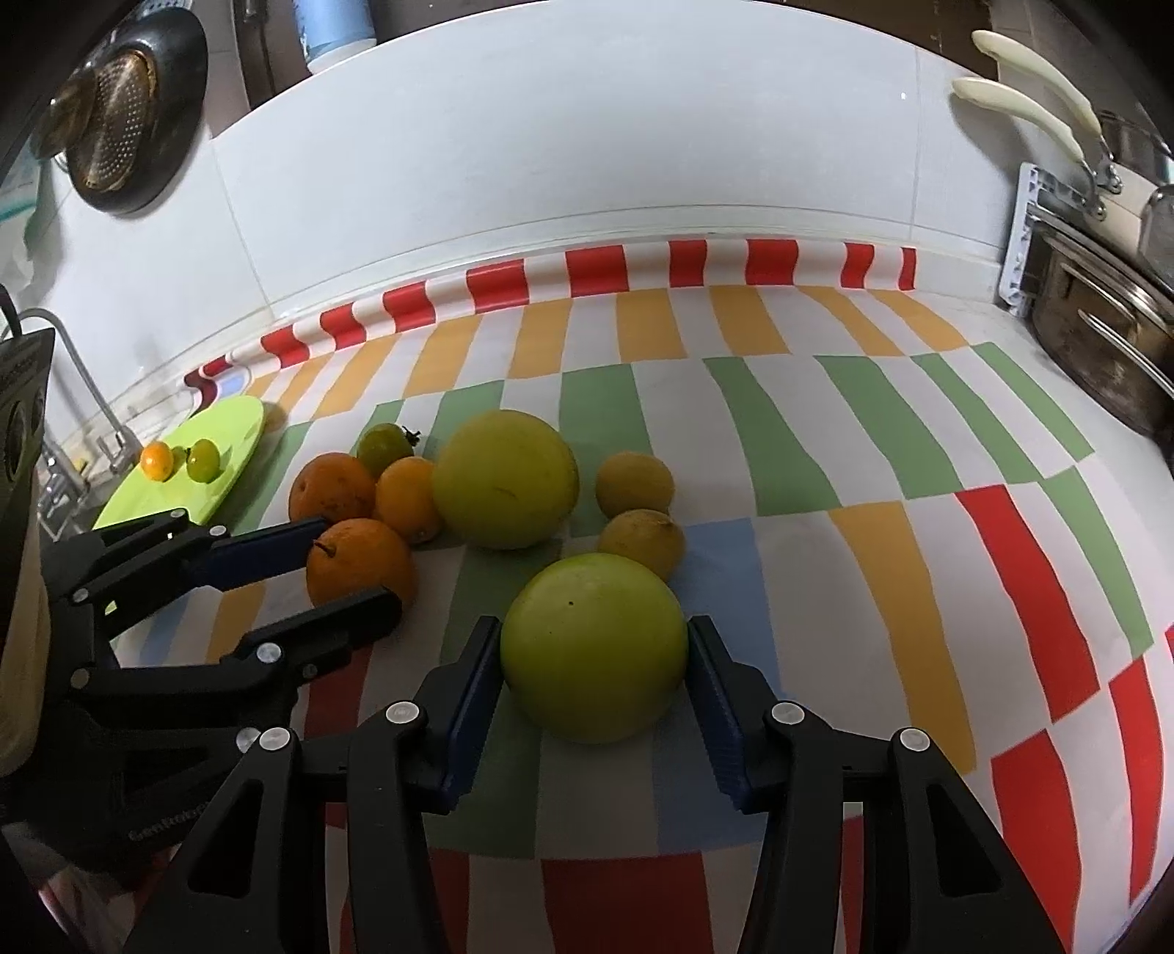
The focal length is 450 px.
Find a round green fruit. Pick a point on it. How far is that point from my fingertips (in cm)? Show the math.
Where the fingertips would meet: pixel (597, 630), depth ≈ 12.9 cm
Round green fruit: pixel (593, 637), depth ≈ 9.2 cm
Ahead = object depth − fingertip depth = 9.2 − 12.9 = -3.7 cm
Right of the fingertips ≈ -0.1 cm
Down from the fingertips ≈ -0.9 cm
Total distance = √(ahead² + right² + down²) = √((-3.7)² + (-0.1)² + (-0.9)²) = 3.8 cm
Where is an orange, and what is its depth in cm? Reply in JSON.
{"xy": [405, 505], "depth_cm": 15.7}
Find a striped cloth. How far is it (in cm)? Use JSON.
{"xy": [910, 538], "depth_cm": 14.4}
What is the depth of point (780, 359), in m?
0.232
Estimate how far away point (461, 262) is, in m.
0.302
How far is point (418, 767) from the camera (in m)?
0.066
